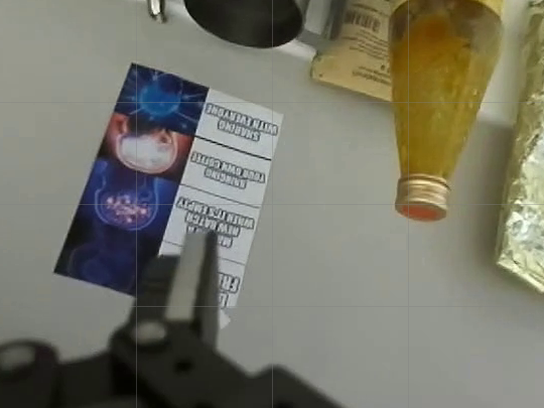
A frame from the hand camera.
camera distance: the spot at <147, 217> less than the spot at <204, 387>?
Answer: No.
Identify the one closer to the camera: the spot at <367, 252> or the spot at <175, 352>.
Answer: The spot at <175, 352>.
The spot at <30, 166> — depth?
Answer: 52.5 centimetres.
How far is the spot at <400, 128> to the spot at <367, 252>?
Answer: 14.7 centimetres.
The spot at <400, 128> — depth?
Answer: 46.9 centimetres.
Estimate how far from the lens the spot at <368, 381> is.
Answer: 55.8 centimetres.
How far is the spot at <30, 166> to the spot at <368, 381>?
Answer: 29.2 centimetres.
